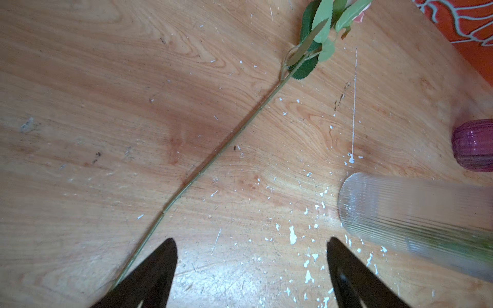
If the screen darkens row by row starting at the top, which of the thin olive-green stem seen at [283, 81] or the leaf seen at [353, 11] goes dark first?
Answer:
the leaf
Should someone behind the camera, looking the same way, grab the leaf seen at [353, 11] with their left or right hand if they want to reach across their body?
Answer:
left
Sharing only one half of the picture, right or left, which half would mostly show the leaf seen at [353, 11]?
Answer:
right
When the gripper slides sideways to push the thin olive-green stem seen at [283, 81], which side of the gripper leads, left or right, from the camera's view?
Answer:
right
